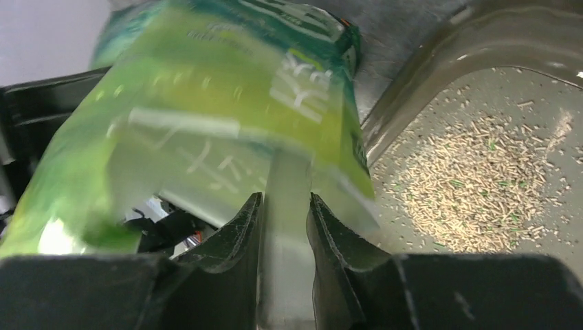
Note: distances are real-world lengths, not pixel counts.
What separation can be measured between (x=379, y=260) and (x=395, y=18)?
26.2cm

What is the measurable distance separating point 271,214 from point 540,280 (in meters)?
0.105

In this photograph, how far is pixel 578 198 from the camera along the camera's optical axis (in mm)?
232

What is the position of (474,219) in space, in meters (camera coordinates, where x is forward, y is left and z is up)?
(0.274, -0.172, -0.050)

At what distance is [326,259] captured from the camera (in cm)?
7.6

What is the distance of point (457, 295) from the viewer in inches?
1.24

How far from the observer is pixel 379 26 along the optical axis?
277 millimetres

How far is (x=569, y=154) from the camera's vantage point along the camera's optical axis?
226 mm

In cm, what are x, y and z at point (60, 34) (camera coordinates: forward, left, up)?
(55.2, 43.2, 24.8)

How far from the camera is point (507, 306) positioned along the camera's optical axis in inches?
1.21

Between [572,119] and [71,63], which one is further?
[71,63]

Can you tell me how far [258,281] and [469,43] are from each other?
167 millimetres

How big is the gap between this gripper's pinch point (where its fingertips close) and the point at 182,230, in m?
0.519

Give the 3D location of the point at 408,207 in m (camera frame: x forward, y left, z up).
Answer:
(0.324, -0.129, -0.046)

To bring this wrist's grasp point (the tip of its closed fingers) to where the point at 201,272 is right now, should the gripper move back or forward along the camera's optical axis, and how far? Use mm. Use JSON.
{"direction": "back", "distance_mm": 108}

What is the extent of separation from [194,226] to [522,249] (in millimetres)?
546

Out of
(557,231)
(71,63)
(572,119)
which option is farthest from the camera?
(71,63)

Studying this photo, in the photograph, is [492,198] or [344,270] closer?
[344,270]

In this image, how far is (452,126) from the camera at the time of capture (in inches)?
10.55

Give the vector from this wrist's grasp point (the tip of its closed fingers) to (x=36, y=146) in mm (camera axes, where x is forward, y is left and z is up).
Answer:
(60, 179, 31)

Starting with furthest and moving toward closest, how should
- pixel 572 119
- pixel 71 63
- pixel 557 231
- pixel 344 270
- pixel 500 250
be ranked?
pixel 71 63 → pixel 500 250 → pixel 557 231 → pixel 572 119 → pixel 344 270

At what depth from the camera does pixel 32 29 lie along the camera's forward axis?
20.43 inches

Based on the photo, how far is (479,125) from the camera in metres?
0.255

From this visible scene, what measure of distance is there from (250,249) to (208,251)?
0.048 ft

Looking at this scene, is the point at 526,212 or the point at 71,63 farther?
the point at 71,63

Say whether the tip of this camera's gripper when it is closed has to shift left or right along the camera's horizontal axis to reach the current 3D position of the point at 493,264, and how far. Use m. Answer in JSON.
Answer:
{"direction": "right", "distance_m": 0.025}

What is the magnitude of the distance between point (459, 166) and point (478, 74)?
8.3 centimetres
